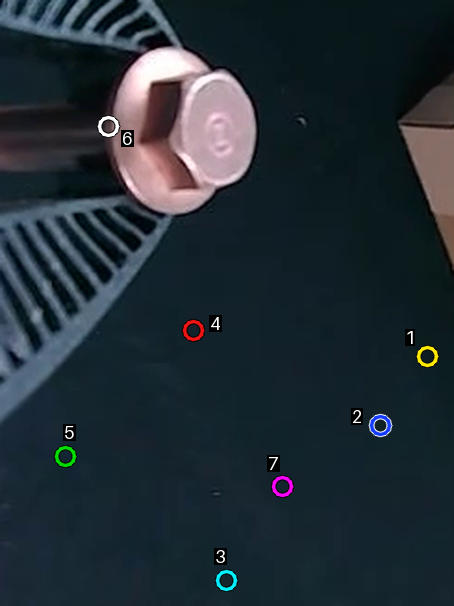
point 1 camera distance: 54.1 centimeters
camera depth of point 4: 42.2 centimeters
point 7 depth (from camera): 47.9 centimeters
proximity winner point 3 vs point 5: point 5
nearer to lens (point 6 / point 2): point 6
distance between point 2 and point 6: 43.8 centimeters
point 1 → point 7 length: 13.4 centimeters
